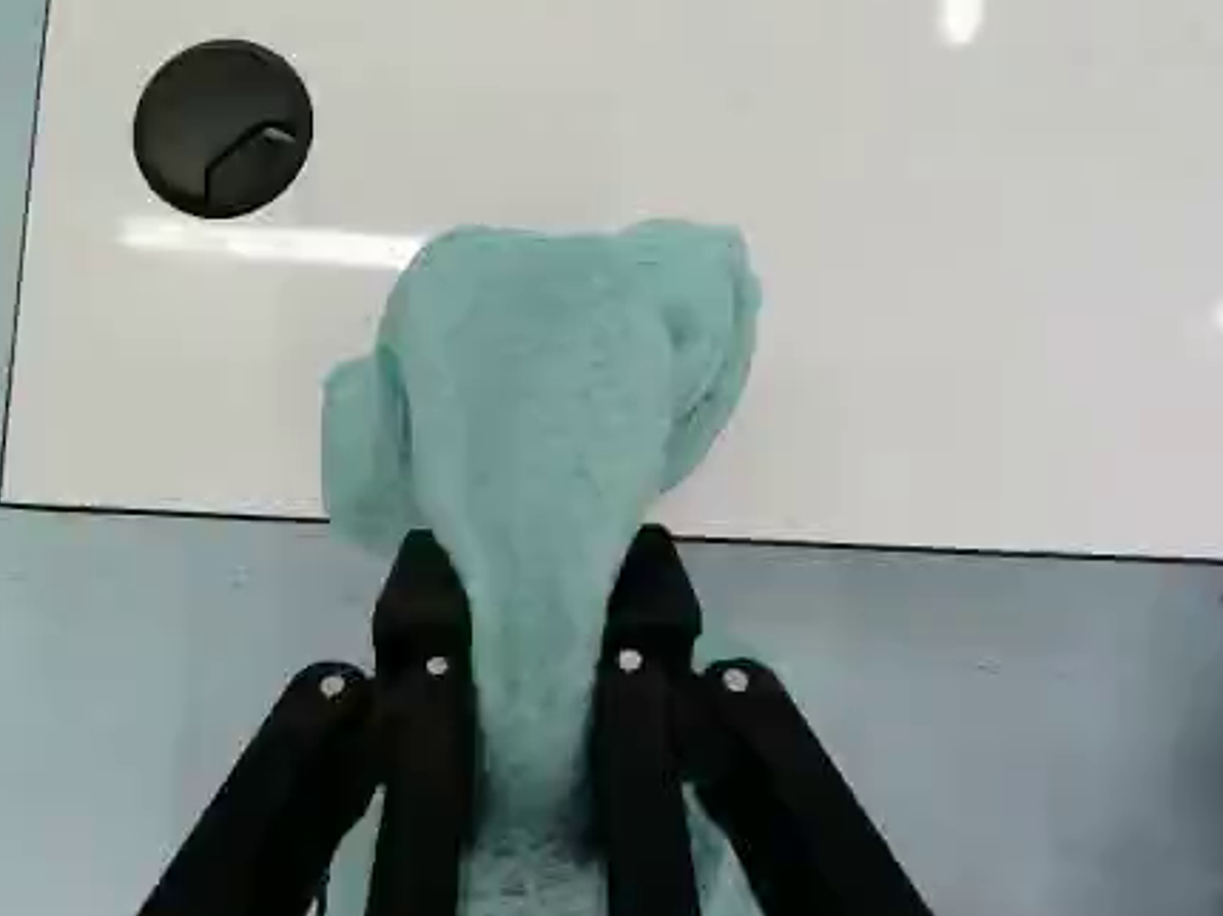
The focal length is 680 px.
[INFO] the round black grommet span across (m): 0.090
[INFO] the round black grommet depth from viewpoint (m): 0.330
